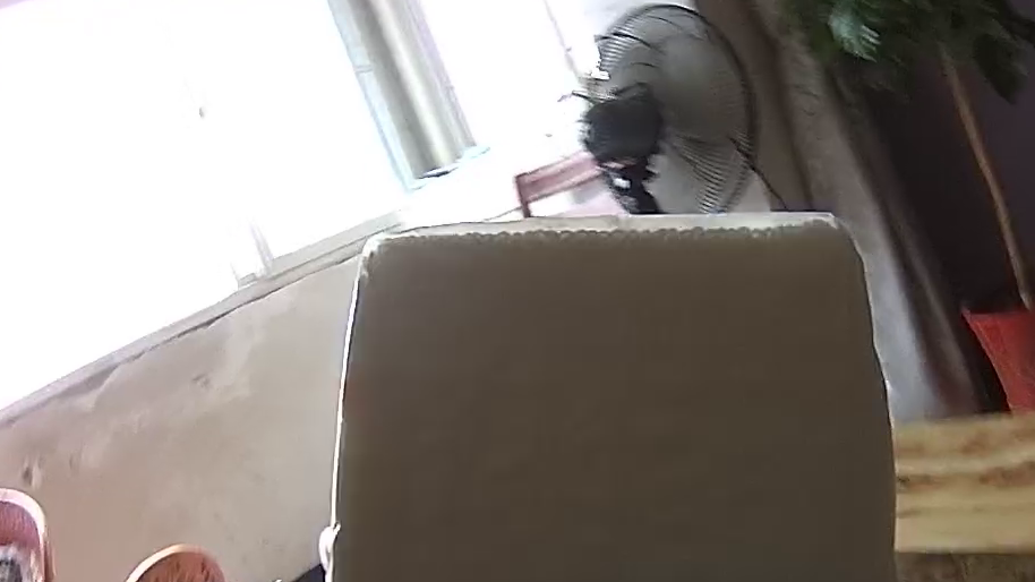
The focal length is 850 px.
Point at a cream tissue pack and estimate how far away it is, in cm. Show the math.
Position in the image: (618, 488)
Edges: (334, 523), (894, 512)
Apparent span = √((894 − 334)² + (523 − 512)²) = 560 px
Physical span ≈ 6.2 cm
Depth = focal length × physical span / apparent span = 850 × 6.2 / 560 = 9.4 cm
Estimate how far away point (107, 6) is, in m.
2.204
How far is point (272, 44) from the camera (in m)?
2.610
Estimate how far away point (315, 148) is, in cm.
270.6
